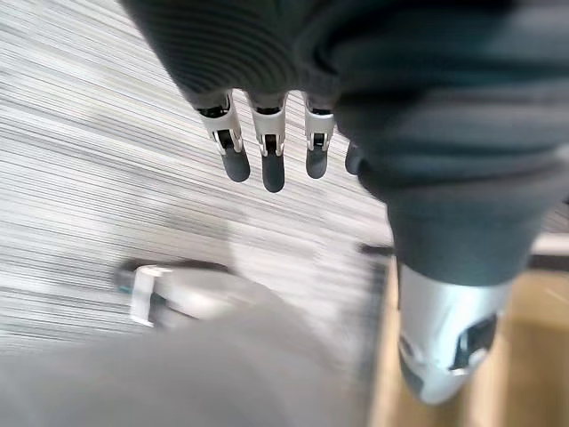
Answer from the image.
more distant: the spot at pixel (202,154) or the spot at pixel (398,210) - the spot at pixel (202,154)
